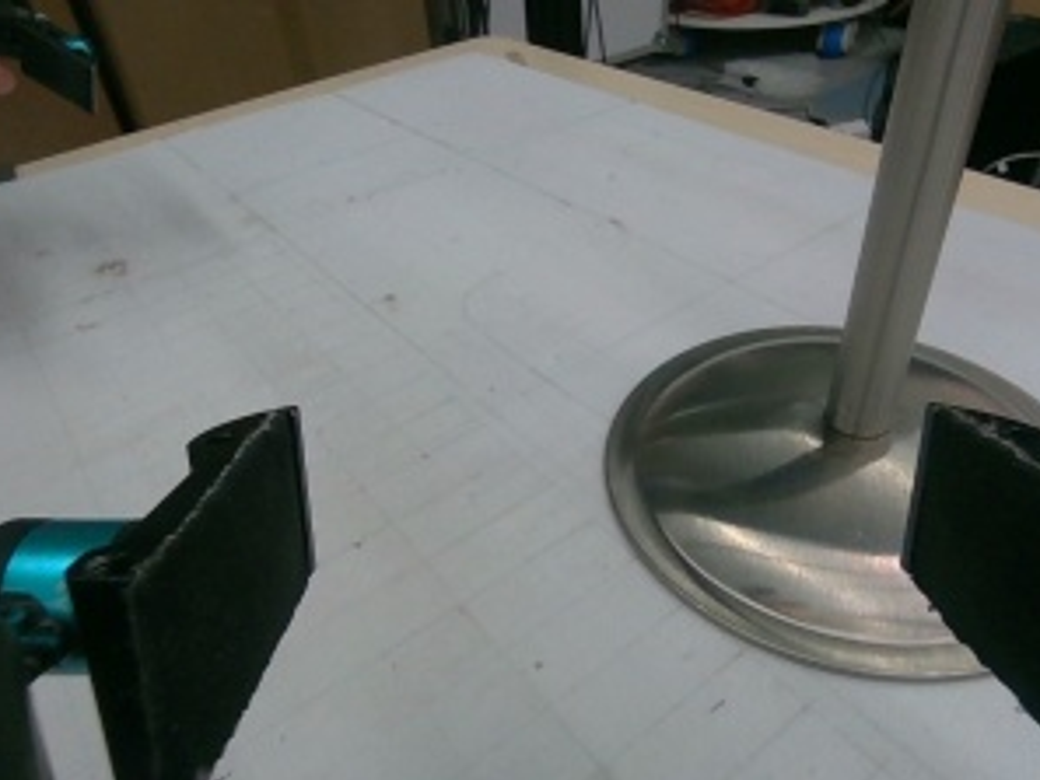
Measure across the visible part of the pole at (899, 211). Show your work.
Physical size ≈ 1.9 cm
Opposite edges: (870, 204), (948, 224)
Apparent size = sqrt((948 - 870)^2 + (224 - 204)^2) = 81 px
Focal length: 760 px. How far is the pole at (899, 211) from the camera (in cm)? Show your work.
Distance from the camera = focal length * physical size / apparent size = 760 * 1.9 / 81 = 17.8 cm
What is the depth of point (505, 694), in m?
0.185
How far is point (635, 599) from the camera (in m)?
0.204
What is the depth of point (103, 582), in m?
0.061
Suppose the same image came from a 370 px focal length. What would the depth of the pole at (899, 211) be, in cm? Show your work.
Distance from the camera = focal length * physical size / apparent size = 370 * 1.9 / 81 = 8.7 cm
